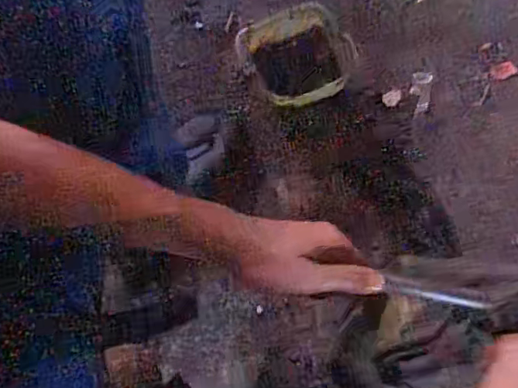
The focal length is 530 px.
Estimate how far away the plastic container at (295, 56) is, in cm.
80.0
